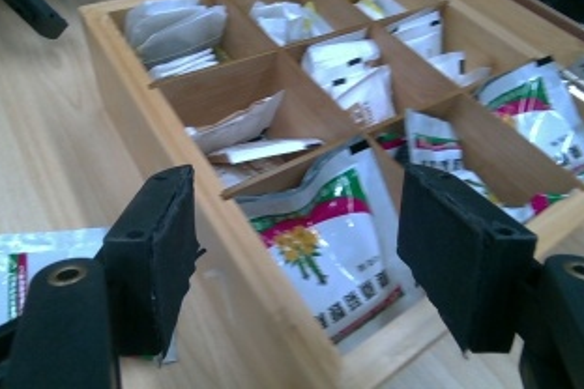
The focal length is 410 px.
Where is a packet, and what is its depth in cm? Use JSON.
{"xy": [326, 225], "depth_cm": 16.9}
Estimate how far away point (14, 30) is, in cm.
32.0
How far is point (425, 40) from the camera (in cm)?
26.6
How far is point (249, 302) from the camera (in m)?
0.141
